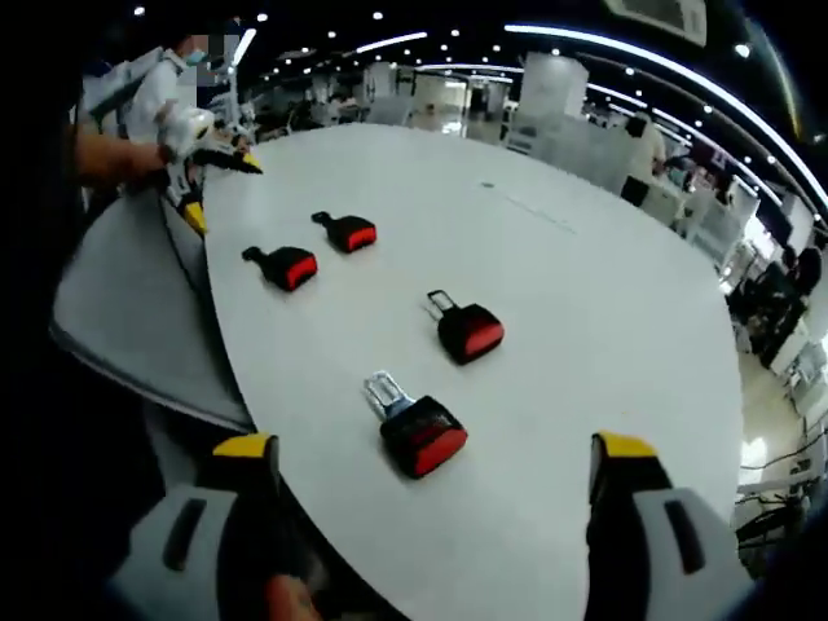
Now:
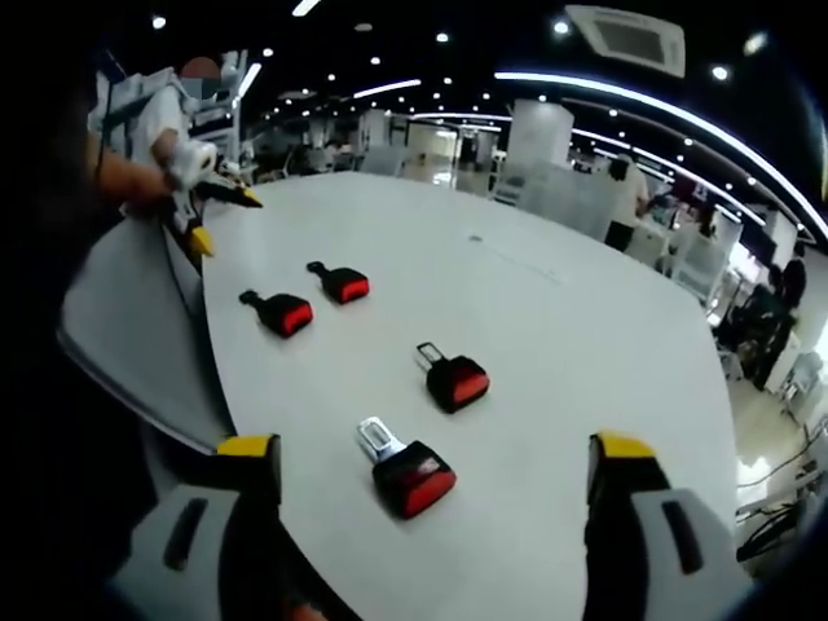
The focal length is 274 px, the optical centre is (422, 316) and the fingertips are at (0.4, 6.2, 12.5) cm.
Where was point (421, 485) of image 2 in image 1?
[430, 444]
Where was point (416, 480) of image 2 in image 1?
[426, 438]
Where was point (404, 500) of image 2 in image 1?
[413, 459]
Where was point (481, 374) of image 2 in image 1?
[495, 324]
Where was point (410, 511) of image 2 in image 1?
[419, 471]
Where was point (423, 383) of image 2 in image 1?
[434, 333]
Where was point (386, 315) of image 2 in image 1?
[394, 262]
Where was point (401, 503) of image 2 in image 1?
[410, 463]
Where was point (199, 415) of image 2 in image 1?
[202, 382]
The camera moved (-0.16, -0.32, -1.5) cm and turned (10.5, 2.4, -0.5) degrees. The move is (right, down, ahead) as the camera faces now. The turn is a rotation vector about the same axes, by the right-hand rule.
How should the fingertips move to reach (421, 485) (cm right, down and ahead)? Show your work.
In image 1: (430, 444)
Lens distortion: too large to triangulate
Depth by eye ≈ 16.6 cm
Right of the camera ≈ -0.1 cm
Down from the camera ≈ 11.8 cm
Offset = (right, down, depth) − fingertips = (-0.1, 11.8, 16.6) − (0.4, 6.2, 12.5) = (-0.5, 5.6, 4.1) cm
Between the fingers? no
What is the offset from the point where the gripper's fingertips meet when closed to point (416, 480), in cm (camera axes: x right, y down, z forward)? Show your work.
In image 1: (426, 438)
Lens distortion: too large to triangulate
Depth by eye ≈ 16.8 cm
Right of the camera ≈ -0.4 cm
Down from the camera ≈ 11.5 cm
Offset = (right, down, depth) − fingertips = (-0.4, 11.5, 16.8) − (0.4, 6.2, 12.5) = (-0.8, 5.3, 4.3) cm
Between the fingers? no
